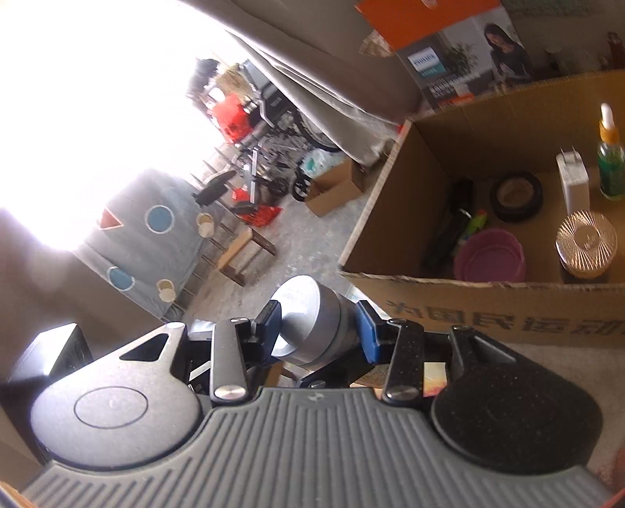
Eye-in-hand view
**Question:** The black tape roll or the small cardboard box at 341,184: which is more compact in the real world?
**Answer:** black tape roll

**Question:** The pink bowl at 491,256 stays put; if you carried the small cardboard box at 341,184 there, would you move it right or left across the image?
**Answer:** right

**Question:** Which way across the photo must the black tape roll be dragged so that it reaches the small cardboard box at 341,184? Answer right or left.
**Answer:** left

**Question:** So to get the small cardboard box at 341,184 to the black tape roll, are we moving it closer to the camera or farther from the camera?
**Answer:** closer

